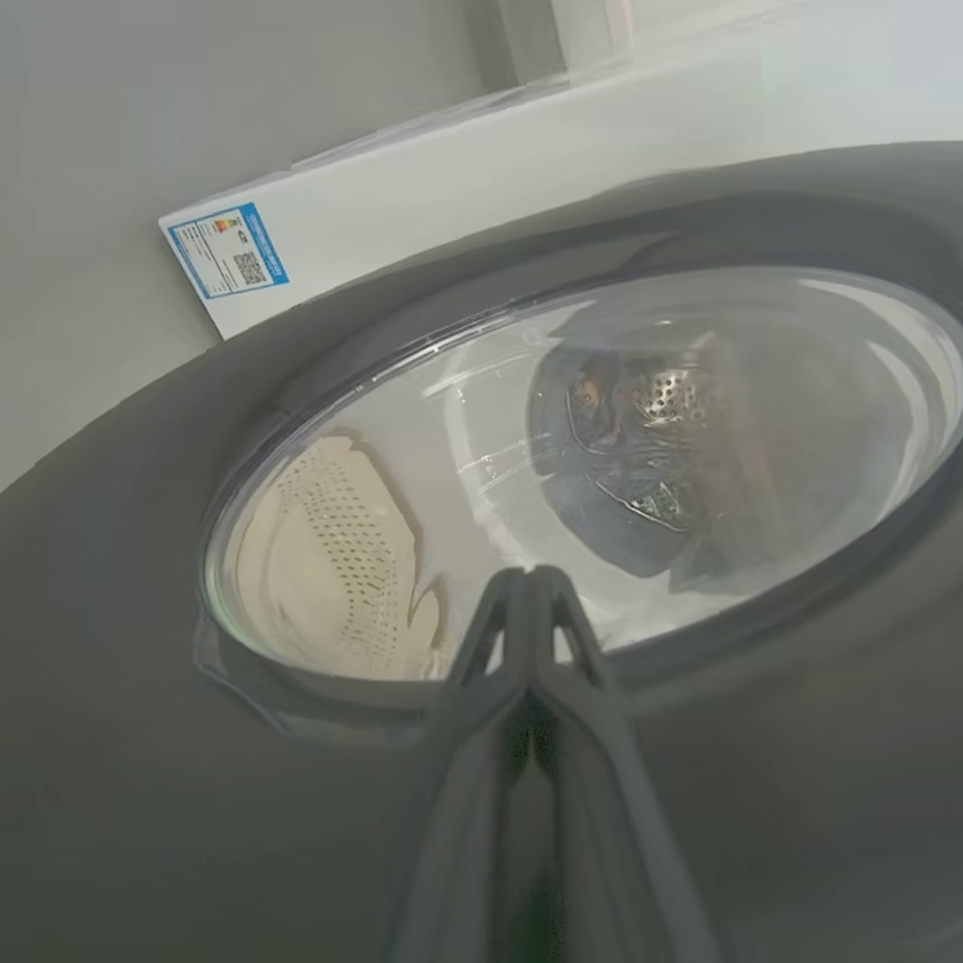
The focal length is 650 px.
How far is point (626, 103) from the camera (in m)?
0.399
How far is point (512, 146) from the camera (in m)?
0.435
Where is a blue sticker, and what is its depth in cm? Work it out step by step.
Position in the image: (224, 250)
Endpoints: (214, 213), (237, 293)
Size in pixels = sqrt((237 - 214)**2 + (293 - 213)**2) = 83 px
Physical size ~ 6.9 cm
Distance from the camera = focal length * physical size / size in pixels = 650 * 6.9 / 83 = 54.0 cm
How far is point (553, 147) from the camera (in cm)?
42.8
